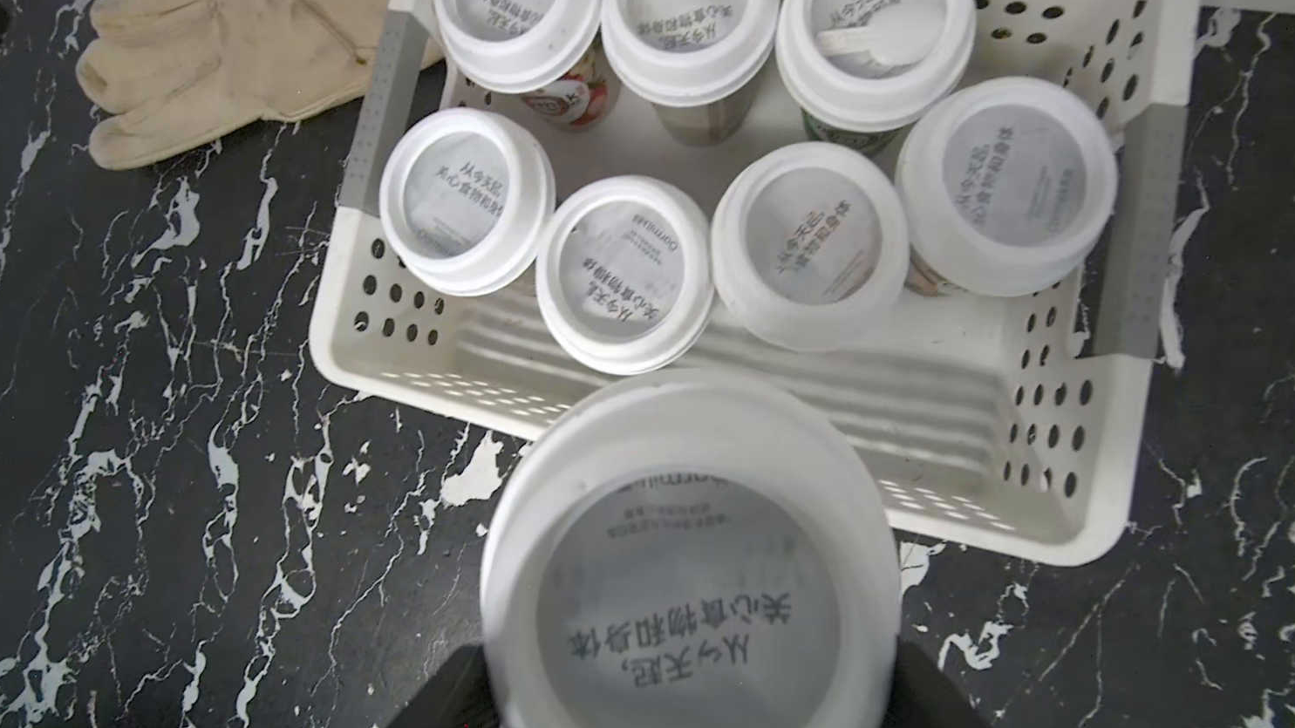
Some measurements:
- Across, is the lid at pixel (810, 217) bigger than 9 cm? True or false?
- False.
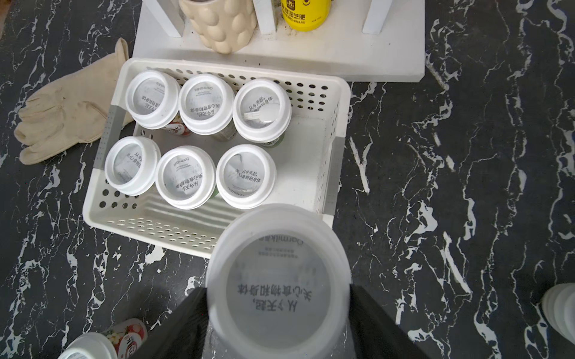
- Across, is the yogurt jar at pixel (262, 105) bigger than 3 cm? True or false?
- True.
